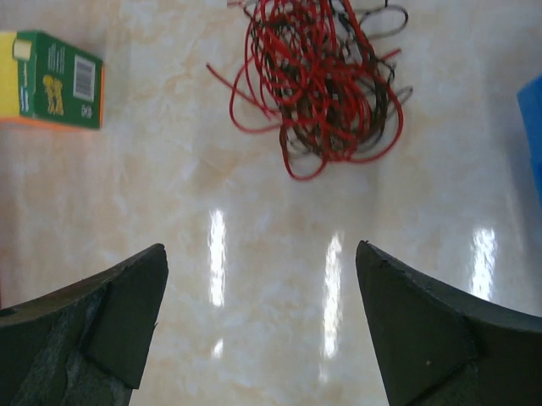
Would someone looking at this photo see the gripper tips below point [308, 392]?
No.
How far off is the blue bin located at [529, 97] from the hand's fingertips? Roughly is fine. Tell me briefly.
17 cm, roughly.
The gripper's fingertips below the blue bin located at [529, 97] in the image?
Yes.
